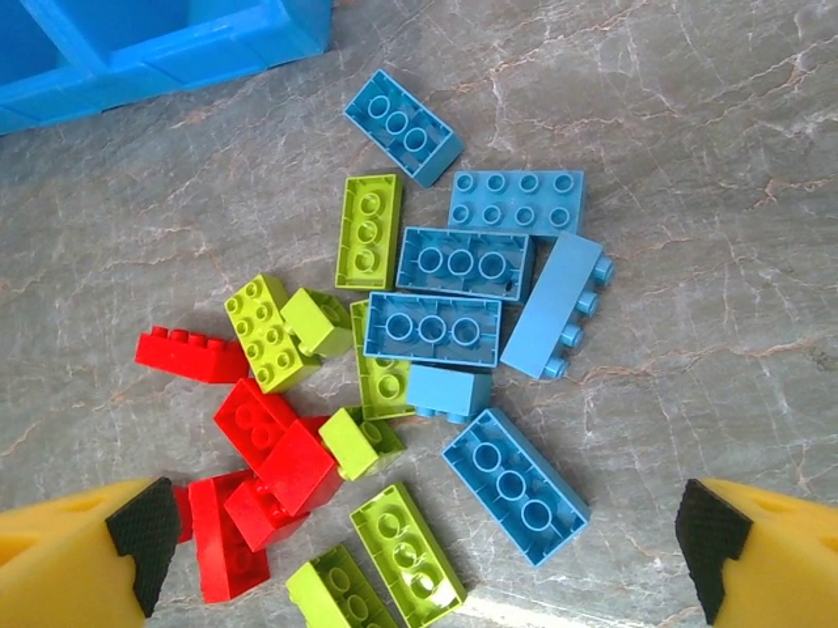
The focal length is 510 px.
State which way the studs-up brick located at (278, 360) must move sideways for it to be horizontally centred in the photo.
right
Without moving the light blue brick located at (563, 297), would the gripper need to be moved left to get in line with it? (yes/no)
No
